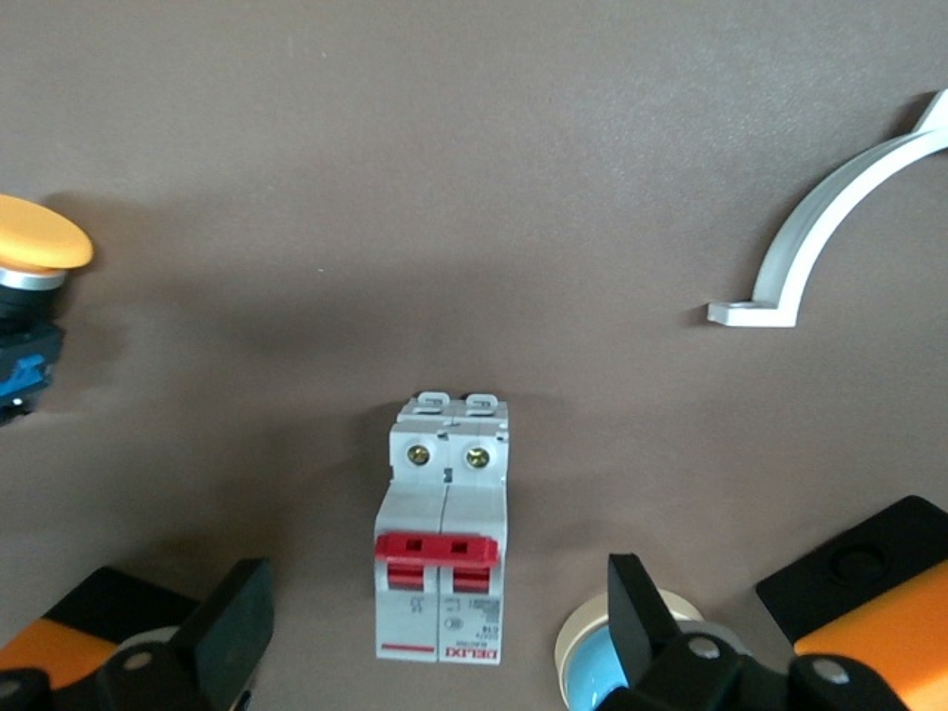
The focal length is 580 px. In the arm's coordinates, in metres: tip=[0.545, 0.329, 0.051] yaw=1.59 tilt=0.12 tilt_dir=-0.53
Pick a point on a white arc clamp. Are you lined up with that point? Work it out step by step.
White arc clamp: pixel (794, 251)
Spot straight below the gripper: (439, 566)
Offset right in the image: about 0.109 m
Offset up in the image: about 0.087 m
Image right, in the arm's axes = (cos(yaw), sin(yaw)) = (cos(1.59), sin(1.59)) = (-0.019, 1.000)
Image up, in the arm's axes = (-sin(yaw), cos(yaw)) = (-1.000, -0.019)
Move = offset right * image right + offset up * image up = 0.109 * (-0.019, 1.000) + 0.087 * (-1.000, -0.019) = (-0.089, 0.107) m
Target = tip + move = (0.545, 0.329) + (-0.089, 0.107) = (0.456, 0.436) m
Distance to move = sqrt((-0.089)^2 + 0.107^2) = 0.139 m
Lined up (within 0.02 m)? 0.139 >= 0.02, so no
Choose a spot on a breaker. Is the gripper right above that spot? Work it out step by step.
Breaker: pixel (442, 514)
Spot straight below the gripper: (439, 566)
Offset right in the image: about 0.001 m
Offset up in the image: about 0.017 m
Image right, in the arm's axes = (cos(yaw), sin(yaw)) = (cos(1.59), sin(1.59)) = (-0.019, 1.000)
Image up, in the arm's axes = (-sin(yaw), cos(yaw)) = (-1.000, -0.019)
Move = offset right * image right + offset up * image up = 0.001 * (-0.019, 1.000) + 0.017 * (-1.000, -0.019) = (-0.017, 0.001) m
Target = tip + move = (0.545, 0.329) + (-0.017, 0.001) = (0.528, 0.330) m
Distance to move = sqrt((-0.017)^2 + 0.001^2) = 0.017 m
Lined up (within 0.02 m)? 0.017 < 0.02, so yes
